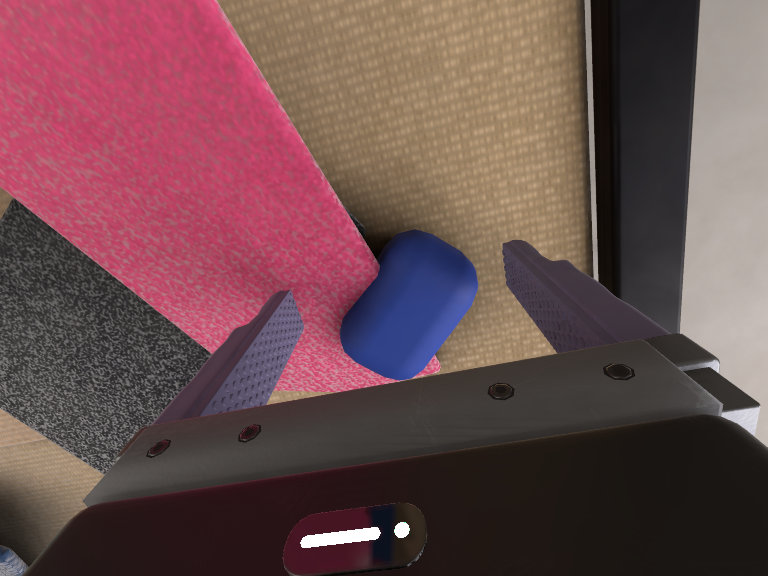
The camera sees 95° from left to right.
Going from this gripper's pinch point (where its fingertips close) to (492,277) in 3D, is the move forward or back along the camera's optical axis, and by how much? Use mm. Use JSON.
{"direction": "forward", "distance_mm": 48}

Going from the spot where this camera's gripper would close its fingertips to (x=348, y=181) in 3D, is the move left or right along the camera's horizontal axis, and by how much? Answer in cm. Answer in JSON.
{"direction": "left", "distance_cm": 2.9}

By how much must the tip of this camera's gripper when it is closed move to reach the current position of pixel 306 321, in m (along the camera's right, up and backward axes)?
(-0.055, -0.021, -0.035)

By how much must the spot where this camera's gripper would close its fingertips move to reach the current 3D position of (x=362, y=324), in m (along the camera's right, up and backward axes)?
(-0.019, -0.021, -0.013)

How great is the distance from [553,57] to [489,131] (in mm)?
46

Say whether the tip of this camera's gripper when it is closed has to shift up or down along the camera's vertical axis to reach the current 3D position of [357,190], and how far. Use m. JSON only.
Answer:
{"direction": "up", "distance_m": 0.060}

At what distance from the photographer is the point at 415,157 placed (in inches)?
8.21

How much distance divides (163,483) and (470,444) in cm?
5.6

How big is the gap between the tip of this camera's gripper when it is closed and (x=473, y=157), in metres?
0.091

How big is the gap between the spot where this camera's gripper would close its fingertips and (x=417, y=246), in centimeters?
2.4

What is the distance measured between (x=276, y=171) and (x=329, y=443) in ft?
0.415

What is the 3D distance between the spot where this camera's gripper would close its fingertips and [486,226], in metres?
0.078

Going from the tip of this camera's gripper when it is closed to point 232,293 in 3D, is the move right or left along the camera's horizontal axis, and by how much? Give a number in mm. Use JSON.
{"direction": "left", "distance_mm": 96}

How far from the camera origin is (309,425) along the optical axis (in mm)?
70

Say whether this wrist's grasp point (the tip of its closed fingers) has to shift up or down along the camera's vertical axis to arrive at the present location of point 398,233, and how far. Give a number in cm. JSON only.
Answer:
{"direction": "up", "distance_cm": 3.1}

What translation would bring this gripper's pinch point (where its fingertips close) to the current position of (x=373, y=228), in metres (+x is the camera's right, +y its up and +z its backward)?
(-0.014, 0.038, -0.040)

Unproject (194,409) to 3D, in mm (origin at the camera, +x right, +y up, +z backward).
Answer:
(-56, -36, -105)

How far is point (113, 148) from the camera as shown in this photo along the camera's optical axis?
0.498ft

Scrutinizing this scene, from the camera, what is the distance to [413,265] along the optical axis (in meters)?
0.184

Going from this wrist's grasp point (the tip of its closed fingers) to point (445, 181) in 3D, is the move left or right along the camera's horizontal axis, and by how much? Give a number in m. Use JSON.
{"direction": "right", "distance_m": 0.030}
